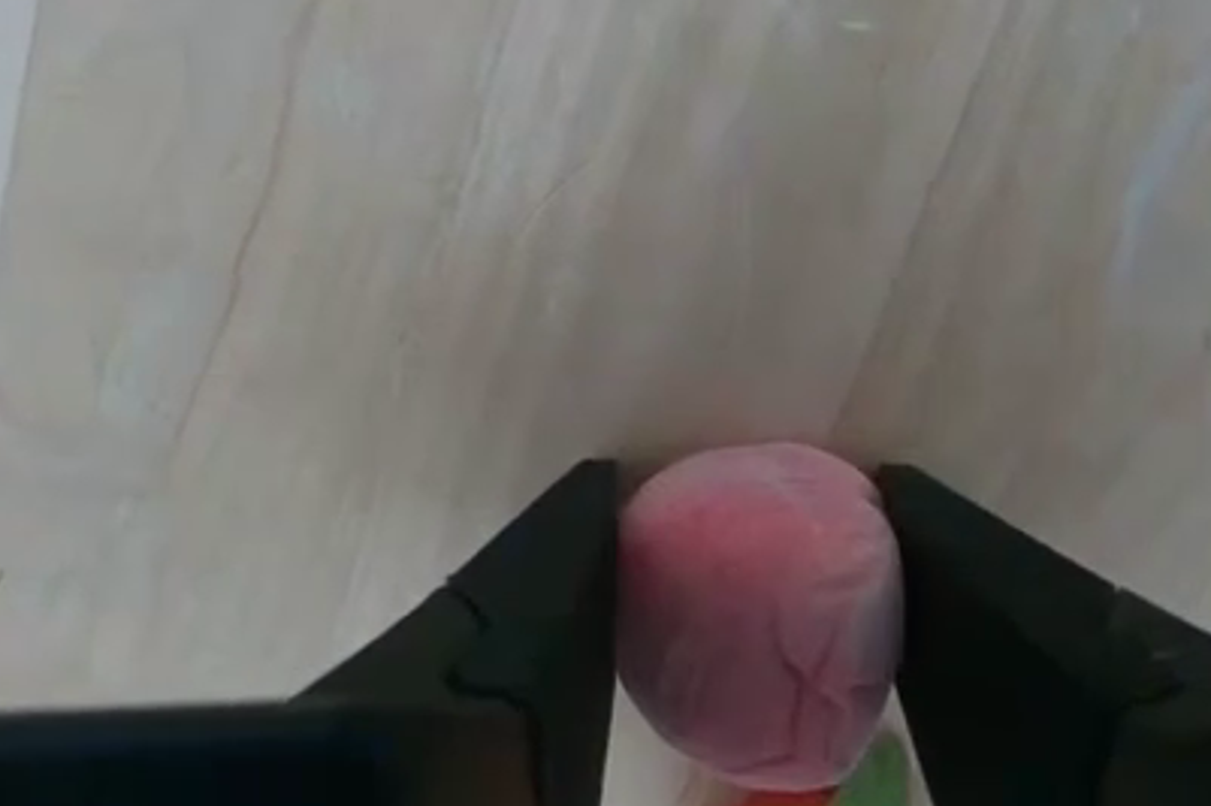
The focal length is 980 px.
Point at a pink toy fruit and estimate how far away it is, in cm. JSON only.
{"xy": [756, 608], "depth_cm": 8.6}
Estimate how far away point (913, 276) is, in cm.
10.2
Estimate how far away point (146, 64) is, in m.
0.099
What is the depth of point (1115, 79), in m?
0.096
